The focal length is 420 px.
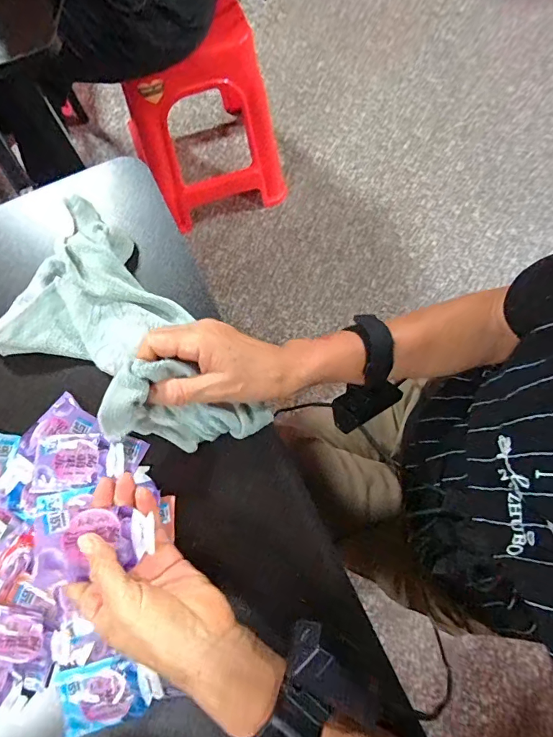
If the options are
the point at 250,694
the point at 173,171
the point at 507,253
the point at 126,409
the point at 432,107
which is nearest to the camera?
the point at 250,694

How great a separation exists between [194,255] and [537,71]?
130.3cm

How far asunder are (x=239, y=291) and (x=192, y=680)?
1054mm

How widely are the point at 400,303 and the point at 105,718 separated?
1096 mm

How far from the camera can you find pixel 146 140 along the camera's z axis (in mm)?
1021

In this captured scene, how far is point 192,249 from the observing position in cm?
125.3

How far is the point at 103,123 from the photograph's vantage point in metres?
1.405

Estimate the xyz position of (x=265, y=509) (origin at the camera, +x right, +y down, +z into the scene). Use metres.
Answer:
(-0.009, 0.122, 0.362)

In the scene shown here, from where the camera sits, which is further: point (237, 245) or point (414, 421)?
point (237, 245)

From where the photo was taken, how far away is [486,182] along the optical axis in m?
1.301

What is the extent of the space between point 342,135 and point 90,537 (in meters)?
1.426

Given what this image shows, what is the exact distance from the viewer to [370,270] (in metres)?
1.230

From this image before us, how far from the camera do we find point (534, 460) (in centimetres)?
27.5

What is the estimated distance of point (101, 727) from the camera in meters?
0.317

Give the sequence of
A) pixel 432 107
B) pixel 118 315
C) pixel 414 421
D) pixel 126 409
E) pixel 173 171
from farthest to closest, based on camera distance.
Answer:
pixel 432 107
pixel 173 171
pixel 414 421
pixel 118 315
pixel 126 409

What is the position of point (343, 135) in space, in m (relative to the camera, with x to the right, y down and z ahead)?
(0.219, -0.757, 1.367)

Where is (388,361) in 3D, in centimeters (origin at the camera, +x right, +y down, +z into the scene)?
(10.0, -0.6, 37.6)

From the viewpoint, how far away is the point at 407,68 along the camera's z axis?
1.445 meters

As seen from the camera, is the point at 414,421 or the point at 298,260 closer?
the point at 414,421

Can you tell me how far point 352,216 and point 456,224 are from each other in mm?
311

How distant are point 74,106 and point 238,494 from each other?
1542 mm

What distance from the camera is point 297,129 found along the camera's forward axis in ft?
4.454

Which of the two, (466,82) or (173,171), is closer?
(173,171)
